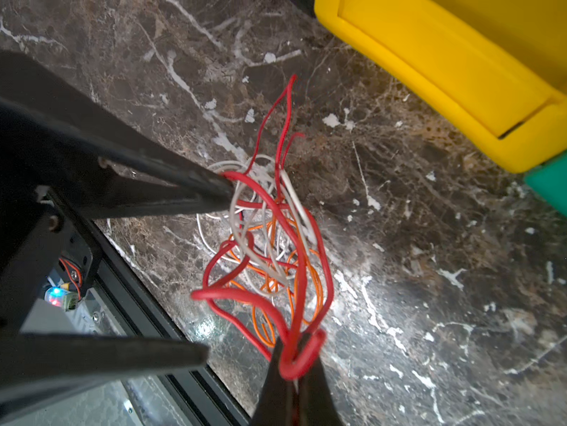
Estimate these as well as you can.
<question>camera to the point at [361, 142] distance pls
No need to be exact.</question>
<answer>About 0.15 metres.</answer>
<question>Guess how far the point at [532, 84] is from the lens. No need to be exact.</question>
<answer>It's 0.08 metres away.</answer>
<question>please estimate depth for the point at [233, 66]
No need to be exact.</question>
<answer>I'd say 0.18 metres.</answer>
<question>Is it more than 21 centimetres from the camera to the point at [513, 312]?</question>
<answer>no</answer>
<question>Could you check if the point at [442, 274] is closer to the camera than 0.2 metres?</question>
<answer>yes</answer>
